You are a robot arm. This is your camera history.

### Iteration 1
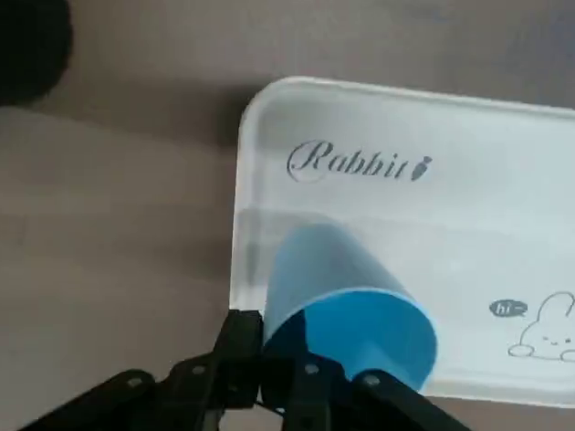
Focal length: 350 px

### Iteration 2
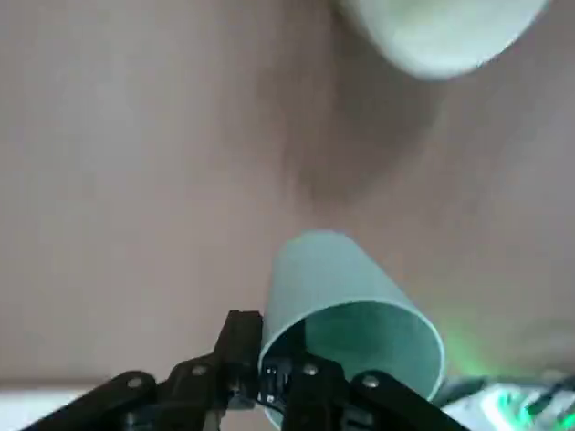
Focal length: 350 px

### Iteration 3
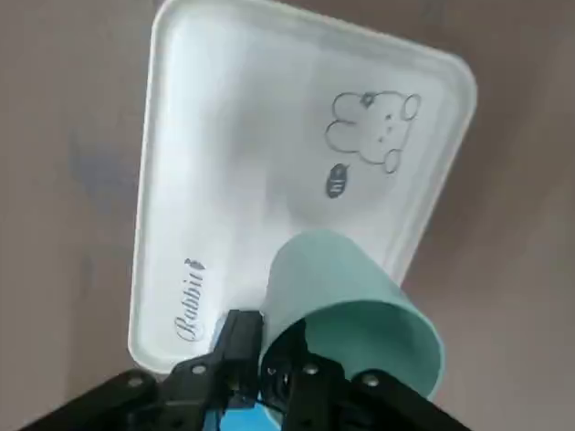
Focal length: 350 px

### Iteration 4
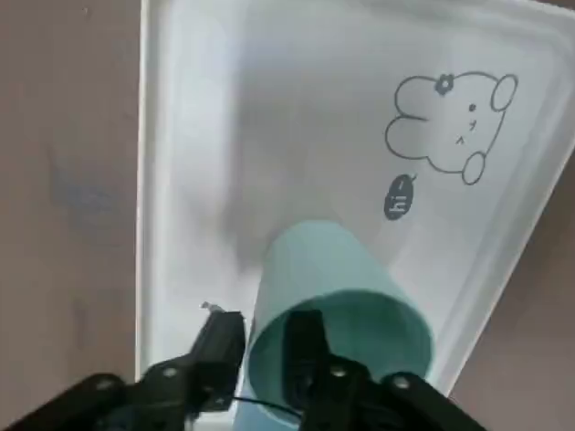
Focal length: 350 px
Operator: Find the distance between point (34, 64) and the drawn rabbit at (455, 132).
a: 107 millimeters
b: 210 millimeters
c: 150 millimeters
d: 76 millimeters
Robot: b: 210 millimeters
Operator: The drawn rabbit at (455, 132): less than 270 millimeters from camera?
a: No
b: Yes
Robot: b: Yes
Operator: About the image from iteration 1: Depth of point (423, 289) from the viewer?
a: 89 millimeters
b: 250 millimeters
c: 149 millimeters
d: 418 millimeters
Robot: b: 250 millimeters
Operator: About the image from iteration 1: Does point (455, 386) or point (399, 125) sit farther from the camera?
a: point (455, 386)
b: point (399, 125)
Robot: a: point (455, 386)
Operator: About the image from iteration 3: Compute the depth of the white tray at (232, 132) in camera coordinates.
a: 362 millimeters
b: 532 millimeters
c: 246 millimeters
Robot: c: 246 millimeters
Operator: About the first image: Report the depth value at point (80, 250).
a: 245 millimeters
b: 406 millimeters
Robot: a: 245 millimeters
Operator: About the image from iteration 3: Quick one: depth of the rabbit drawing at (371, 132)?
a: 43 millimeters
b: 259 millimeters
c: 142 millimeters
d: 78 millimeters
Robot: b: 259 millimeters
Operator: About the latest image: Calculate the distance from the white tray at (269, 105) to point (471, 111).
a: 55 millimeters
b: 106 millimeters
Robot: b: 106 millimeters
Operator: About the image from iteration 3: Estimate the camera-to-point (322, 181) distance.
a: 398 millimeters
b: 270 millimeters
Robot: b: 270 millimeters
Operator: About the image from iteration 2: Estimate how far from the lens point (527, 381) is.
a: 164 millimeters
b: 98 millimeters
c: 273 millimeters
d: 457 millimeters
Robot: d: 457 millimeters
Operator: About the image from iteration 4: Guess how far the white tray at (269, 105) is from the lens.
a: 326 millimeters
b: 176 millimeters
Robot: b: 176 millimeters
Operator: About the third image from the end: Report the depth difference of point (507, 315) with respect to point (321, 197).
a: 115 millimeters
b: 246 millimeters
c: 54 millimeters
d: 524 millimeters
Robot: a: 115 millimeters
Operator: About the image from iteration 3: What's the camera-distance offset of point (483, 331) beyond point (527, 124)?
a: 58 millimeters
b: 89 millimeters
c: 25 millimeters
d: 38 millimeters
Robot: b: 89 millimeters
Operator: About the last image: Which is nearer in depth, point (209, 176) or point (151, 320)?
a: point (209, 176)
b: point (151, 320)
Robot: a: point (209, 176)
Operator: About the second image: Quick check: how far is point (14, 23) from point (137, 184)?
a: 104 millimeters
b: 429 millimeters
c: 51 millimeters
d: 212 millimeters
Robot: a: 104 millimeters
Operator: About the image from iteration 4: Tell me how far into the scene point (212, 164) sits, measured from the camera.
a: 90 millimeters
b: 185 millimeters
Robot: b: 185 millimeters
